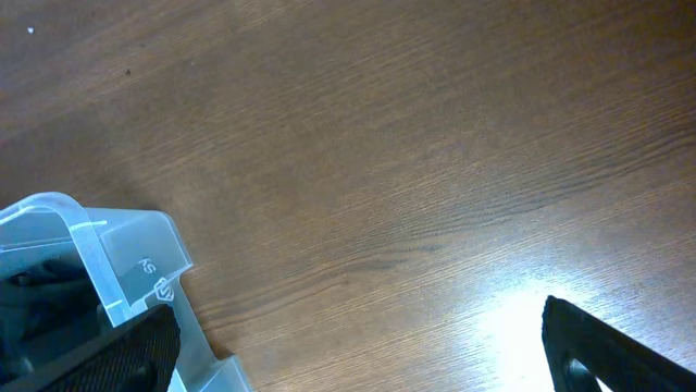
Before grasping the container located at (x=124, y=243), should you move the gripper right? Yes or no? no
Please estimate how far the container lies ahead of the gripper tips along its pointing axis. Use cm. 16 cm
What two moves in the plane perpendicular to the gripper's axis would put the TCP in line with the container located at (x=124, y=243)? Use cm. left: 17 cm, then down: 8 cm
